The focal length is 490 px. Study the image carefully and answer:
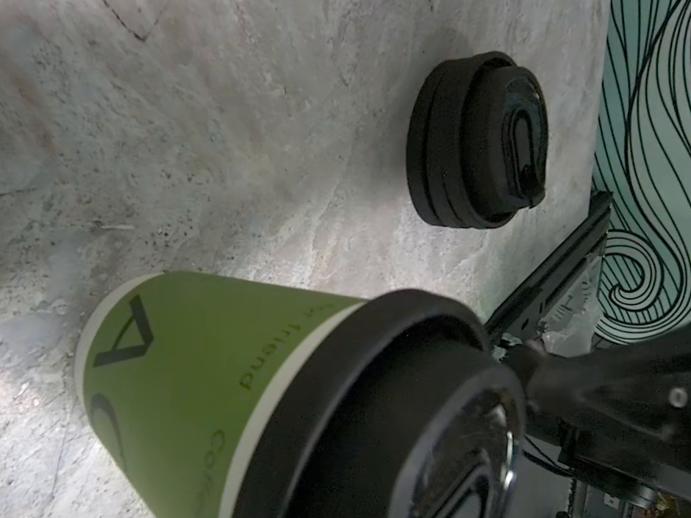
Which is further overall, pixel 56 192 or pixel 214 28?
pixel 214 28

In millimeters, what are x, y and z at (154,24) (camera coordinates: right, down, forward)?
(-63, -71, 162)

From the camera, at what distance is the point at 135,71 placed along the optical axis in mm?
159

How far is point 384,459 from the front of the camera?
81 mm

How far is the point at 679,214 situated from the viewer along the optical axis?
1.970ft

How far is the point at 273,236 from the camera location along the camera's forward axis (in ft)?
0.71

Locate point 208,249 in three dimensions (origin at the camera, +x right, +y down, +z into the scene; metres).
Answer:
(-0.055, -0.003, 0.190)

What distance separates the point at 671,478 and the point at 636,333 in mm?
558

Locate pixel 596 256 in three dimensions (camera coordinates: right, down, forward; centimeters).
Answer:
(28.8, 0.2, 62.3)

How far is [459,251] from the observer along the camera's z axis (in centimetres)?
35.6

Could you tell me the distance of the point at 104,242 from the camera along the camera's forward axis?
0.16 meters

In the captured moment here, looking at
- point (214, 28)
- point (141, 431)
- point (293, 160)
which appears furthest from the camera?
point (293, 160)

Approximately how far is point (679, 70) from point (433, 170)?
16.38 inches

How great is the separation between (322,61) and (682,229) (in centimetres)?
53.7

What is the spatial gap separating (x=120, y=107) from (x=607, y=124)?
585mm

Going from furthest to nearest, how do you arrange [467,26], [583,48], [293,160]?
[583,48] → [467,26] → [293,160]

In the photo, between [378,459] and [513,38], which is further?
[513,38]

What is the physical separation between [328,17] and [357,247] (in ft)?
0.33

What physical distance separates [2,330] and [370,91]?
0.621ft

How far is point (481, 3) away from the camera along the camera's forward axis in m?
0.32

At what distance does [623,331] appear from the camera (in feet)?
2.22

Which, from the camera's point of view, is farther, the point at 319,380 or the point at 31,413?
the point at 31,413

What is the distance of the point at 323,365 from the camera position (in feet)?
0.29
